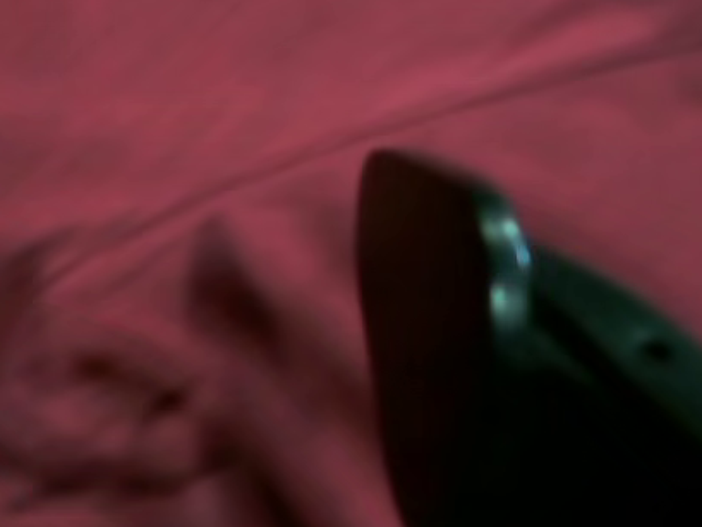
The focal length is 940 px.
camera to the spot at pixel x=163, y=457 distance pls About 161 mm from the camera.
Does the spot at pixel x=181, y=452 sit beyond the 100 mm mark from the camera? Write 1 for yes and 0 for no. 1
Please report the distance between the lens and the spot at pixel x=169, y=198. It's roughly 180 mm from the lens.
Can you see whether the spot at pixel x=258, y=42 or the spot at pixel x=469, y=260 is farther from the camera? Probably the spot at pixel x=258, y=42.
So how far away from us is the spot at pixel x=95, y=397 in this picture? 159 mm.
